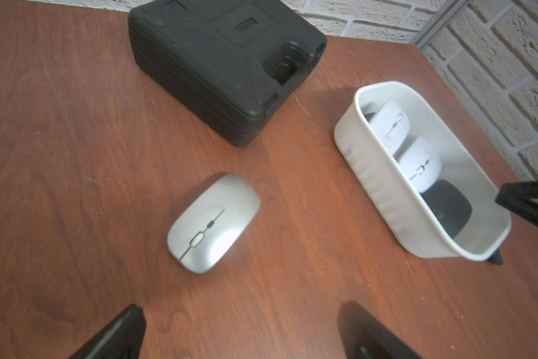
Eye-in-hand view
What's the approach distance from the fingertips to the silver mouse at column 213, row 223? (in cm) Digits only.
10.6
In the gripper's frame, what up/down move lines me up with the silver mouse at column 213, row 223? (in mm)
down by 32
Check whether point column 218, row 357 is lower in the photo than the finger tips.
yes
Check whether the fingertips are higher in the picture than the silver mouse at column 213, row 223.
no
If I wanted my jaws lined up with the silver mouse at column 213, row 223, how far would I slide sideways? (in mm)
left by 30
